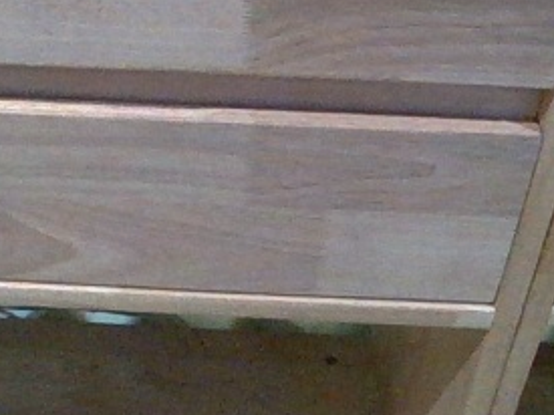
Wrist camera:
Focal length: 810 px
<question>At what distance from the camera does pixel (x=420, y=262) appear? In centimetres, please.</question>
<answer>50.8</answer>
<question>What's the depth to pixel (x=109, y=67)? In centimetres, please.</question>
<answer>41.8</answer>
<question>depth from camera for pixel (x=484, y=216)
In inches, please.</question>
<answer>19.1</answer>
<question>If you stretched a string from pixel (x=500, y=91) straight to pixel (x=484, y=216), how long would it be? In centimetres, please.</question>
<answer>8.1</answer>
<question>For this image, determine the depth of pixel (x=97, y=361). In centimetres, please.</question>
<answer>92.0</answer>
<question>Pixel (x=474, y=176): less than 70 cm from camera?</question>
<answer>yep</answer>
